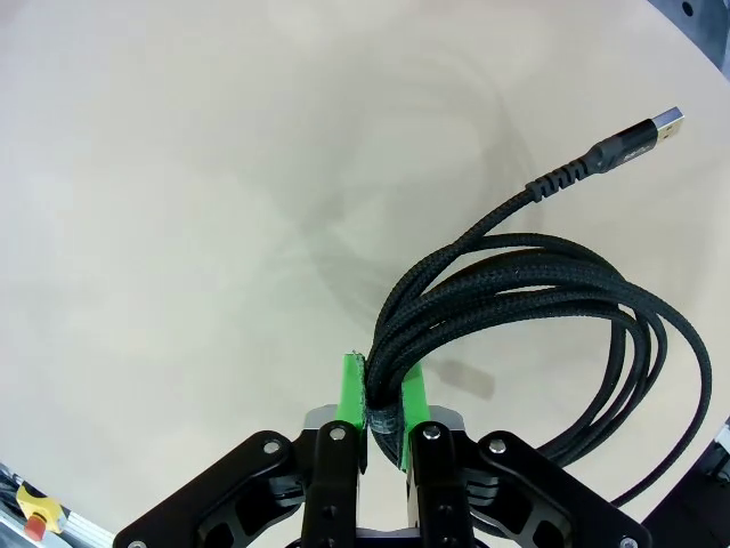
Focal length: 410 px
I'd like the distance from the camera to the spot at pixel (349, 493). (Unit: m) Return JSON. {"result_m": 0.082}
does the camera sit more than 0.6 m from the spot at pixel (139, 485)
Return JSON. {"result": false}
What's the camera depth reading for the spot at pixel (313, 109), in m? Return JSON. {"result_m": 0.192}
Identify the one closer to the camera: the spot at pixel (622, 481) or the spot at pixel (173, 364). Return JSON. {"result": "spot at pixel (173, 364)"}
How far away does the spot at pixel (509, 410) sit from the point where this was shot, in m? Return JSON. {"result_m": 0.249}
